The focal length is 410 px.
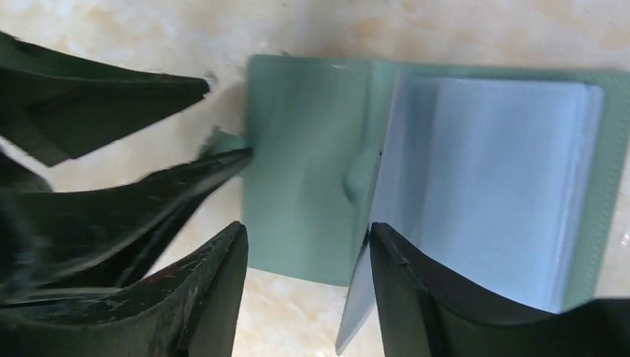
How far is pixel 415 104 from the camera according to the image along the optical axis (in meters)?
0.17

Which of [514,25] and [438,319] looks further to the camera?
[514,25]

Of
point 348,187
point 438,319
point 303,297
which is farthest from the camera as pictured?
point 303,297

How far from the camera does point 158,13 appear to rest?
0.21 metres

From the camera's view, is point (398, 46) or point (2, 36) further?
point (398, 46)

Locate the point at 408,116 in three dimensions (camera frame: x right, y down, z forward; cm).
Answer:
(4.1, -2.7, 17.5)

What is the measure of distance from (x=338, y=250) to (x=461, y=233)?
0.190 ft

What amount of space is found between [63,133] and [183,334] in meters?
0.11

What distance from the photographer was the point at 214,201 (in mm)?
223

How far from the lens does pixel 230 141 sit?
0.669ft

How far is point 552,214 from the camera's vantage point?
0.17 m

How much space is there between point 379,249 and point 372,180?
5.8 centimetres

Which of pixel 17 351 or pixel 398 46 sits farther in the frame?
pixel 398 46

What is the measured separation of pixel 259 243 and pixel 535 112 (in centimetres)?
14.3

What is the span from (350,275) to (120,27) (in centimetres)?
18.4

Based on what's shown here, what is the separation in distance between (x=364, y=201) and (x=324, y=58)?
0.07 metres

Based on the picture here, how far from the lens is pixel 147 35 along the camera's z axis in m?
0.22

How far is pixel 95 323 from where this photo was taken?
0.202ft

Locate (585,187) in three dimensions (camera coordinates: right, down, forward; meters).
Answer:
(0.108, 0.004, 0.159)

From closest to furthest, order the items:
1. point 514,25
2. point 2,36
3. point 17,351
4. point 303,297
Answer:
point 17,351 < point 2,36 < point 514,25 < point 303,297

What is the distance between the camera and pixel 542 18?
15.3cm

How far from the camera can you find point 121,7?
221 millimetres

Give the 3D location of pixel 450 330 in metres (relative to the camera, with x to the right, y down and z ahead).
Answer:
(0.022, 0.025, 0.066)
